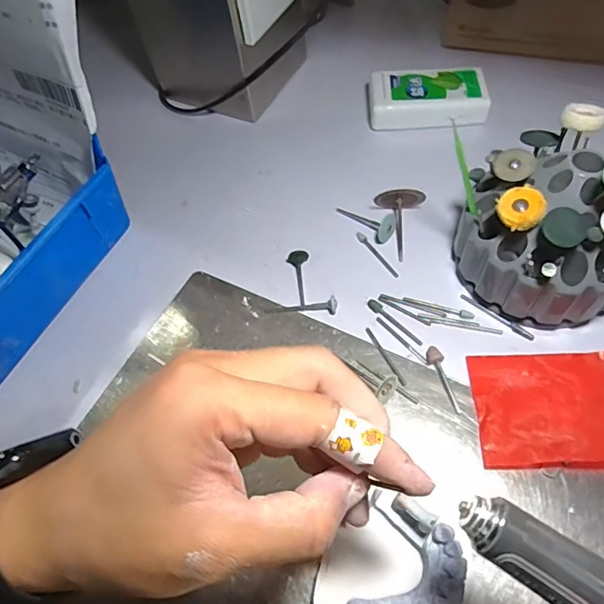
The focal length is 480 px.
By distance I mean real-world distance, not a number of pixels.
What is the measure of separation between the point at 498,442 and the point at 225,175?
27.7cm

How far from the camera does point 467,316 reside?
0.30 m

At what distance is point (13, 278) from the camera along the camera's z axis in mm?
276

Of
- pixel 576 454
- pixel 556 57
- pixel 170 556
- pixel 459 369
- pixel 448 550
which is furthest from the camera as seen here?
pixel 556 57

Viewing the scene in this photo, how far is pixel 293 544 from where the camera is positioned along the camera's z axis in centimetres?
15.6

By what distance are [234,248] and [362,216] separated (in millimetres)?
97

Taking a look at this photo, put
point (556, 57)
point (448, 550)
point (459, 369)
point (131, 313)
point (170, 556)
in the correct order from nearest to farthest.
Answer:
1. point (170, 556)
2. point (448, 550)
3. point (459, 369)
4. point (131, 313)
5. point (556, 57)

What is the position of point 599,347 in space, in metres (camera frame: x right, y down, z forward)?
(0.176, 0.027, 0.286)

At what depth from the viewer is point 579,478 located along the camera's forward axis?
0.25m

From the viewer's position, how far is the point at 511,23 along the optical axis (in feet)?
1.34

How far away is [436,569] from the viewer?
0.21m

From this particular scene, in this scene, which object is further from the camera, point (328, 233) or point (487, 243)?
point (328, 233)

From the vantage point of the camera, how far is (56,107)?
0.30 meters

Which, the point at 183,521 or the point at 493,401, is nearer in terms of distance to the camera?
the point at 183,521

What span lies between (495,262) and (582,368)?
0.08 metres

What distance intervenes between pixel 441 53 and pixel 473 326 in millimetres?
299

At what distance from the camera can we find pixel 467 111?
1.238 feet

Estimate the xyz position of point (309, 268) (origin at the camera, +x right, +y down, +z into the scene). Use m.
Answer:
(0.005, -0.023, 0.333)

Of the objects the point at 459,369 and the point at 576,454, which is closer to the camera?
the point at 576,454

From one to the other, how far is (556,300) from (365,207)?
0.15 metres

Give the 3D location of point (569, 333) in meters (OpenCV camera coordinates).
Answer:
(0.163, 0.019, 0.293)

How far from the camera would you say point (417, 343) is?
0.30 metres

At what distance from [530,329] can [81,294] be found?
0.30 meters
